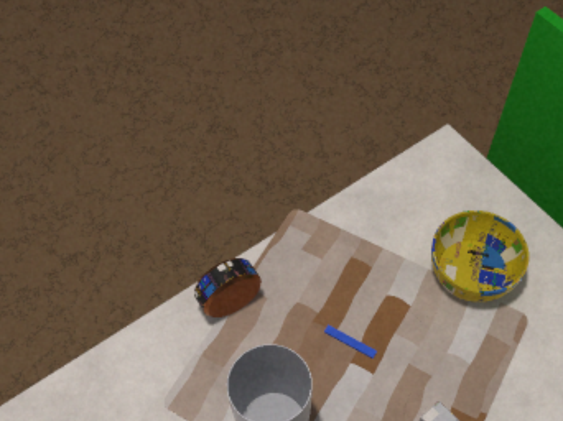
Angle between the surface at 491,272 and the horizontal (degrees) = 0
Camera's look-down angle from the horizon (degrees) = 57
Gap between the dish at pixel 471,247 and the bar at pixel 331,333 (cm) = 12.5
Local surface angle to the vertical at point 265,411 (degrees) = 90
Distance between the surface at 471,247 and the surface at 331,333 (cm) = 23.7
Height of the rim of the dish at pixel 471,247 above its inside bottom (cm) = 5.1
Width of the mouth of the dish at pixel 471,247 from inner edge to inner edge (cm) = 12.0
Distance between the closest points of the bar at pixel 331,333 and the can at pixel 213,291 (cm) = 10.1
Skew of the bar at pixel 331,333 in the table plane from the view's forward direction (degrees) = 56
